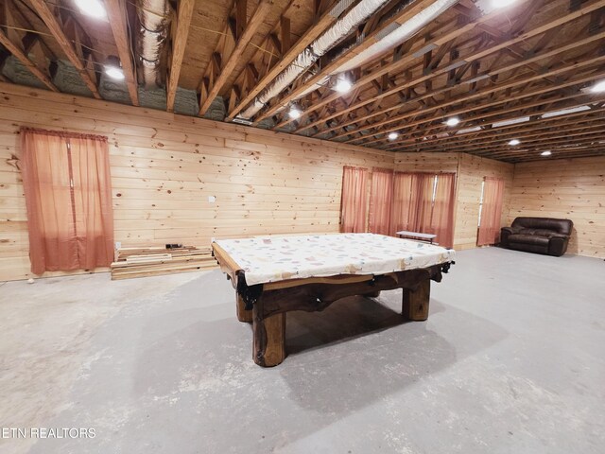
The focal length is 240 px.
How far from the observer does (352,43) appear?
2.19 m

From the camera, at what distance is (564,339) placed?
2.38 meters

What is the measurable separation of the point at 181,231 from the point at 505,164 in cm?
945

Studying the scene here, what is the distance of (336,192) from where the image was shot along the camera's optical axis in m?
6.03

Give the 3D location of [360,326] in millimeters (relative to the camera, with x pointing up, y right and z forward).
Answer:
(-1030, 600, 2529)

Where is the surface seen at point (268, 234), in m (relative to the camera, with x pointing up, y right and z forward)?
(-0.15, -0.72, 5.26)

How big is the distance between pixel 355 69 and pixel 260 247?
7.82 feet

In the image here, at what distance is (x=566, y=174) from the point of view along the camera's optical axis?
6.93m

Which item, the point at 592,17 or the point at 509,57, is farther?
the point at 509,57

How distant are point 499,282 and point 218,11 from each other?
17.4 feet

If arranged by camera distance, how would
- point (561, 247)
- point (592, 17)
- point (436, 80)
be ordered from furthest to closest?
point (561, 247) → point (436, 80) → point (592, 17)

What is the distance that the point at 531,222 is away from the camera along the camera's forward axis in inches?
283

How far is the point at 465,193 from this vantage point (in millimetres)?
6770

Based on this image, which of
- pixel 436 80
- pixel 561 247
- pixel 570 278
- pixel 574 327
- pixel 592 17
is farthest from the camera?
pixel 561 247

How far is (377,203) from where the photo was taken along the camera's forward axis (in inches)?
259

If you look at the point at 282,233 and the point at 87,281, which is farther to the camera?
the point at 282,233

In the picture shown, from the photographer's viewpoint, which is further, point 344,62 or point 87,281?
point 87,281

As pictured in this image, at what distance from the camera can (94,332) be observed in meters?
2.27

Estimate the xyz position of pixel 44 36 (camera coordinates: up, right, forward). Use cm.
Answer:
(221, -299, 284)

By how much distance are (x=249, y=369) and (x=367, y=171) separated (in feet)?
18.2

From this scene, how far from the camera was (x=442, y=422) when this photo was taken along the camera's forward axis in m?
1.44

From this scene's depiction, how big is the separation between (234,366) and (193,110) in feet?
13.8

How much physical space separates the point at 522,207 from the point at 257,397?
979cm
